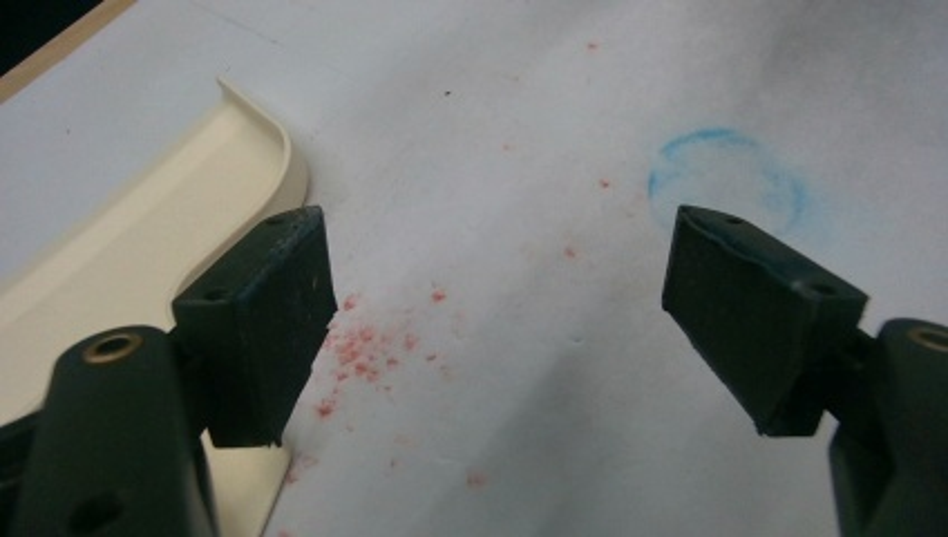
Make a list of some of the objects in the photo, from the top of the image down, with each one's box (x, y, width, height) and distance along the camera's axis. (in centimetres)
1. cream plastic dustpan: [0, 81, 309, 456], 21.9 cm
2. red crumb: [467, 470, 20, 20], 13.3 cm

